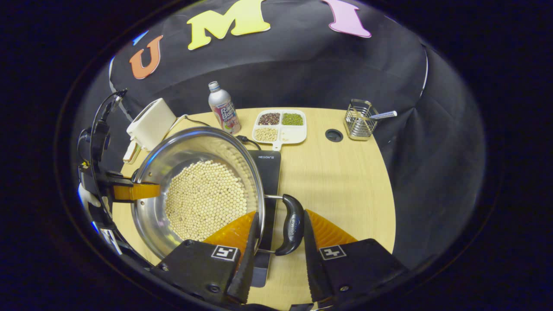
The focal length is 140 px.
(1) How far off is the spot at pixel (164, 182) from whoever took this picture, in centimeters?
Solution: ~21.4cm.
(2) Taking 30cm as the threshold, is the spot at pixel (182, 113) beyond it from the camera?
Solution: Yes.
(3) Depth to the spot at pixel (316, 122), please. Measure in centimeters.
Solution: ~42.0cm.
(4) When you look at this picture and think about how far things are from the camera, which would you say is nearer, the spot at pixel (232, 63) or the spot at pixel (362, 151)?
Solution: The spot at pixel (362, 151).
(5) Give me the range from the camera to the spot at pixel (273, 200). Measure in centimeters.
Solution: ~24.9cm.
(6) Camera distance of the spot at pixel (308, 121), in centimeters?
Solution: ~42.5cm.
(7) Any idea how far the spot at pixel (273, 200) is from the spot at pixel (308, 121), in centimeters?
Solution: ~30.3cm.
